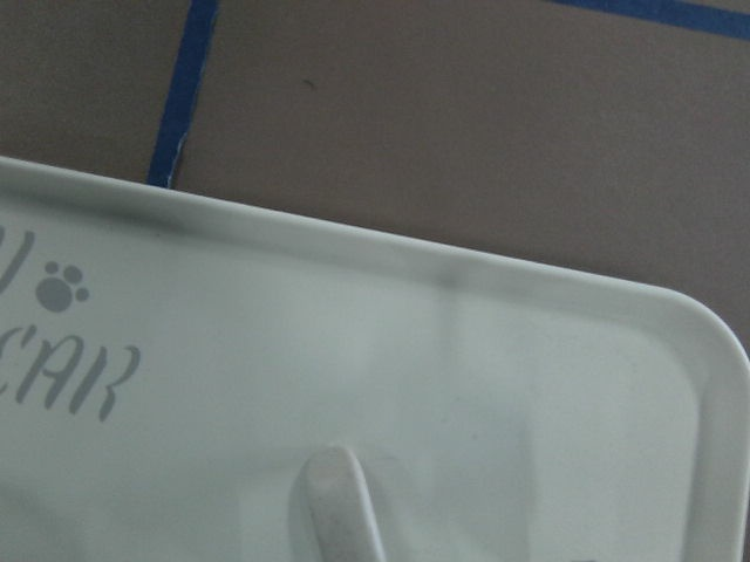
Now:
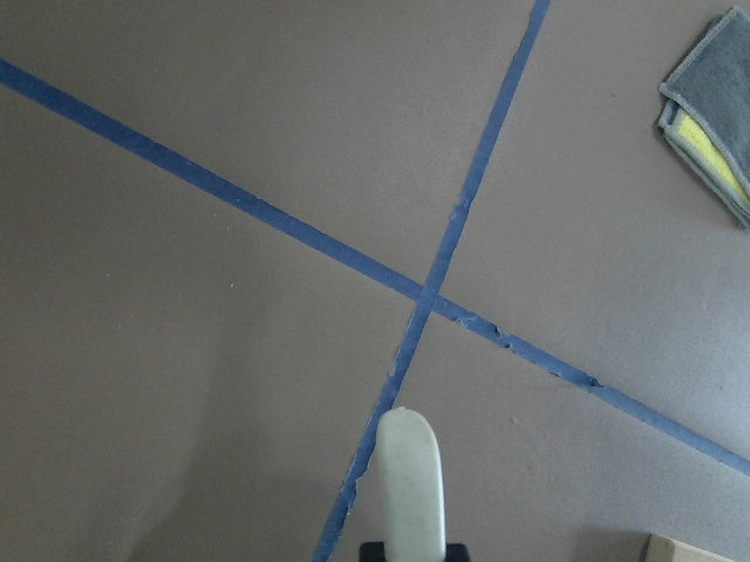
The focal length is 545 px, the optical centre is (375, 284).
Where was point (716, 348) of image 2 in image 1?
out of view
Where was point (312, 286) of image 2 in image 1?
out of view
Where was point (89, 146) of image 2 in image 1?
out of view
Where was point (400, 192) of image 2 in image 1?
out of view
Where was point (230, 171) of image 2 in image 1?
out of view
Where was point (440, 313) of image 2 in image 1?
out of view
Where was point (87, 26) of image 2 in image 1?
out of view
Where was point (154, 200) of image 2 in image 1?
out of view
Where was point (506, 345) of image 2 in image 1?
out of view
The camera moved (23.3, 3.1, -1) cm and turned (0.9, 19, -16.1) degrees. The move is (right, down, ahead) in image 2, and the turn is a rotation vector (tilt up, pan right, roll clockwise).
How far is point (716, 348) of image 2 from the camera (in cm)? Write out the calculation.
Match in image 1: out of view, so can't triangulate
Estimated depth: about 38.8 cm
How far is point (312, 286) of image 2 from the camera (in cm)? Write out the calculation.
Match in image 1: out of view, so can't triangulate
Estimated depth: about 27.9 cm
